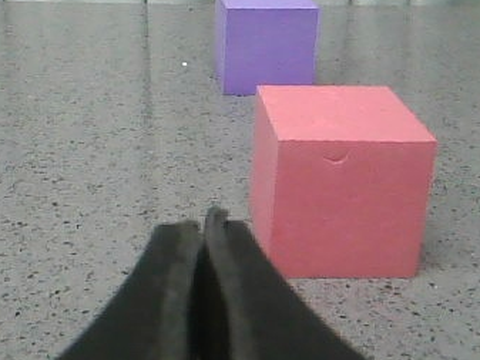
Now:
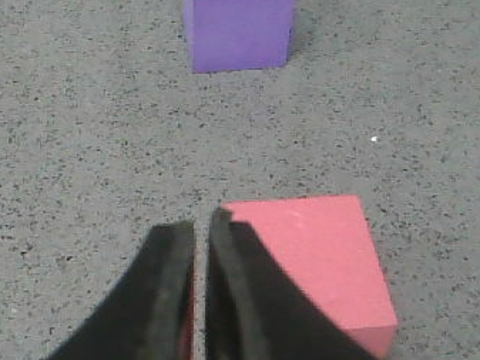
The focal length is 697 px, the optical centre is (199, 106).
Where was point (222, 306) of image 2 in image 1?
on the gripper
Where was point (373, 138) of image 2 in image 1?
hidden
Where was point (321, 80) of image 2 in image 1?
hidden
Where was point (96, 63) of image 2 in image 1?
[132, 87]
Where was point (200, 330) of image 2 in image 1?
hidden
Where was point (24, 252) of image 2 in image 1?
[53, 182]
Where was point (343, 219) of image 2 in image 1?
[379, 93]
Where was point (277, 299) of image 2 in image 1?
on the gripper
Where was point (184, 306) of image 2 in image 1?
on the gripper
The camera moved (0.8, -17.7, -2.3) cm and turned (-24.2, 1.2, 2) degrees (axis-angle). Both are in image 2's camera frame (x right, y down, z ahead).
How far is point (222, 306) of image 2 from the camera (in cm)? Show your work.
Same point in image 1: it moves with the camera, so can't triangulate
Depth ~ 9.8 cm
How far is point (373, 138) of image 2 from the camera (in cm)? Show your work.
Same point in image 1: hidden, so can't triangulate
Depth ~ 40.6 cm
